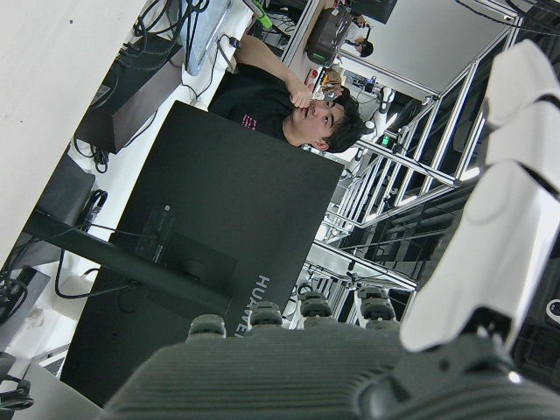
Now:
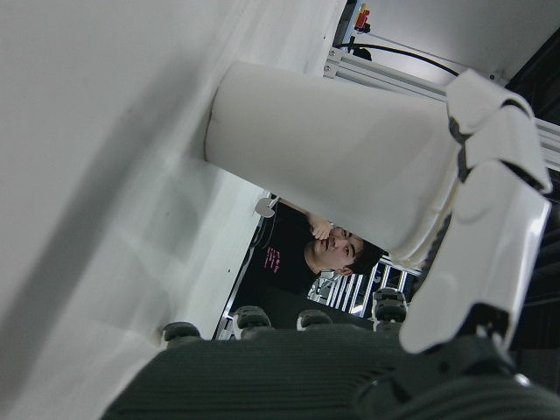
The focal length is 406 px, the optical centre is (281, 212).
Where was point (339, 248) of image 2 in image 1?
[319, 116]
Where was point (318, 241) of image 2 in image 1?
[297, 109]
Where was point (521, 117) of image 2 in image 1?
moved
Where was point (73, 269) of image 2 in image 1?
out of view
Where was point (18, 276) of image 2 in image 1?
out of view
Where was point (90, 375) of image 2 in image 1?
out of view
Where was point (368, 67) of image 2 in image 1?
out of view
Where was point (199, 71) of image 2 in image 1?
out of view
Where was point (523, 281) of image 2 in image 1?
on the gripper
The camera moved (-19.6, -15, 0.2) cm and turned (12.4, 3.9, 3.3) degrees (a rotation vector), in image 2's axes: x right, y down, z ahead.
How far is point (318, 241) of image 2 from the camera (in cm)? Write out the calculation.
Same point in image 1: (297, 109)
Lens distortion: small
With the camera's turn undone = (297, 109) rotated by (-12.4, -3.9, -3.3) degrees = (266, 199)
Shift in x = 266 - 318 = -52 px
Pixels from centre = 266 - 281 = -15 px
Depth = (focal length * move right - pixels from centre * move ahead) / shift = (406 * (-19.6) - (-15) * 0.2) / (-52) = (-7957.6 - (-3)) / (-52) = -7954.6 / (-52) = 153.0 cm
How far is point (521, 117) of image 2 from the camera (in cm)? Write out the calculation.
Same point in image 1: it moved, so can't triangulate
Depth ~ 9.0 cm
